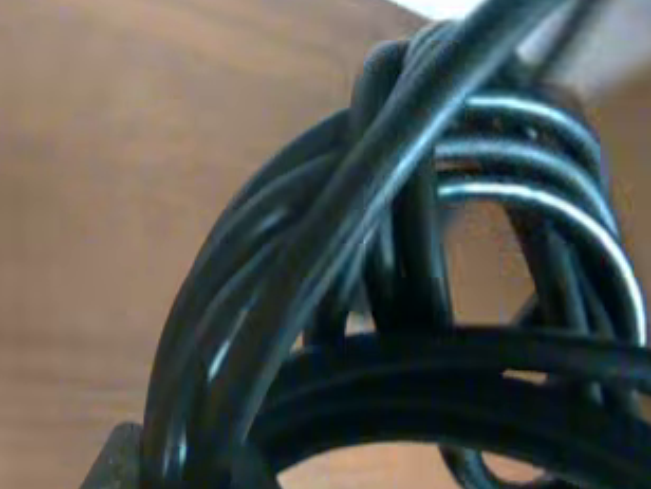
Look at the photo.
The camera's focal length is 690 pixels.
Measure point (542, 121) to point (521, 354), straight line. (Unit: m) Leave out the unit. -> 0.035
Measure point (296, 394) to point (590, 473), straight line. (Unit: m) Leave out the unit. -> 0.043
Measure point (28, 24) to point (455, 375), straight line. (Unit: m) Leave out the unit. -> 0.401
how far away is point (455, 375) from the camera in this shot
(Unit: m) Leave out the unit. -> 0.105
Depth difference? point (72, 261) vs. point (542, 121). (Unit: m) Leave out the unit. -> 0.267
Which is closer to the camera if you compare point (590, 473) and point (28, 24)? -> point (590, 473)
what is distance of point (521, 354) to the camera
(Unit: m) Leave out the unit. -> 0.107
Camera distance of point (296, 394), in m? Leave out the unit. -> 0.103
